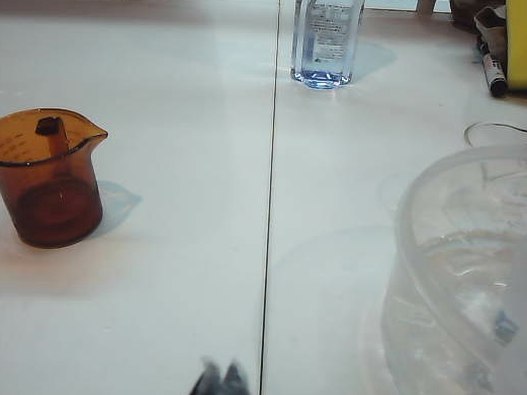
Report the distance the marker at 496,79 lies ahead of the fingertips along the gripper's heading. A rough figure will do.
Answer:
37 cm.
Does the marker at 496,79 appear on the left or right relative to the tool tip?
Answer:
Right.
